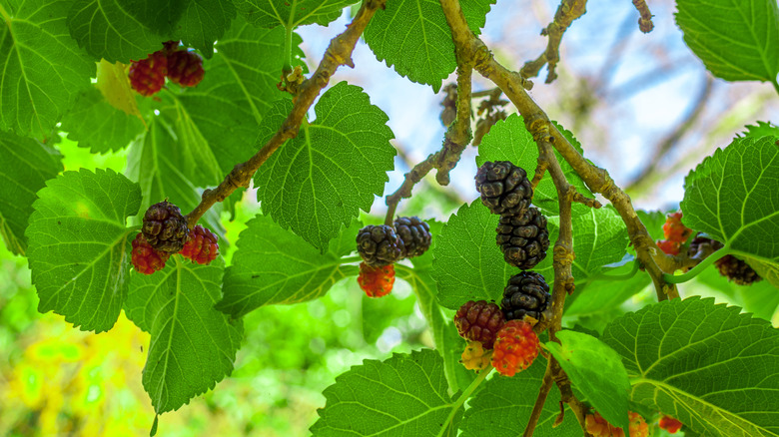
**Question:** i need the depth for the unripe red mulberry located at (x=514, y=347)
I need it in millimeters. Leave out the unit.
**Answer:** 275

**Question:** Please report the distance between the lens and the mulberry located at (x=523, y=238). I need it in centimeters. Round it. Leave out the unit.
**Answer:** 29

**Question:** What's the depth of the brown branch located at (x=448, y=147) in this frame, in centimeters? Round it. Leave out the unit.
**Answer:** 33

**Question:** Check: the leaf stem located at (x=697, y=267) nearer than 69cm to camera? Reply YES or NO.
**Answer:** YES

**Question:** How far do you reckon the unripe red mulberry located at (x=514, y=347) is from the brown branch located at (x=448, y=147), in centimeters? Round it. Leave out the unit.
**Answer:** 9

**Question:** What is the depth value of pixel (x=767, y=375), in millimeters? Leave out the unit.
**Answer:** 286

